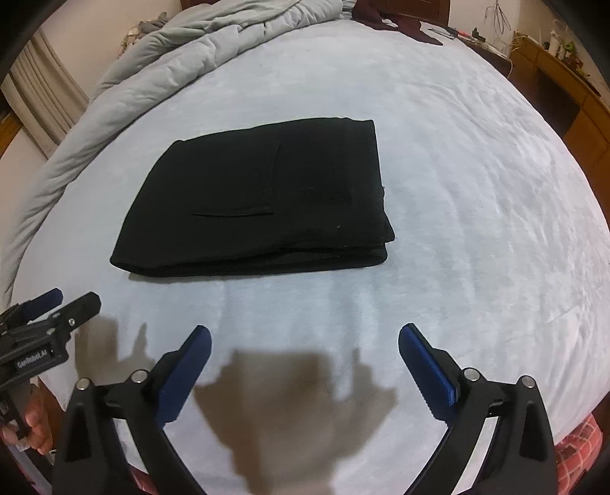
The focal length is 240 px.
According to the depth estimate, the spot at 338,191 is 207 mm from the camera.
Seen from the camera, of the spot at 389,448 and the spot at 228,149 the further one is the spot at 228,149.
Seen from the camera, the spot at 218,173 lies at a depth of 245 mm.
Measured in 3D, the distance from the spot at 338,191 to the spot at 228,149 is 153 mm.
